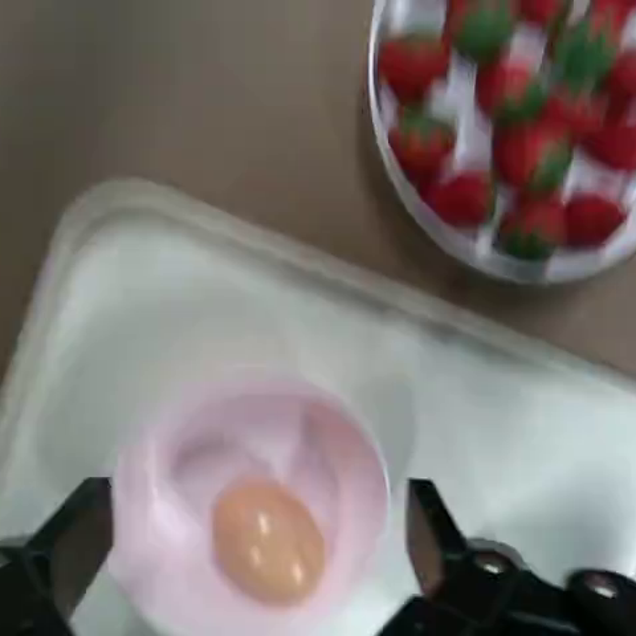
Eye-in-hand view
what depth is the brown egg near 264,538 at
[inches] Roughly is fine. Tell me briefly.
Measured from the camera, the brown egg near 264,538 is 9 in away.
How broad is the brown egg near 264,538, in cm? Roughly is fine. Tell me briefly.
Measured across, the brown egg near 264,538 comes to 6 cm.
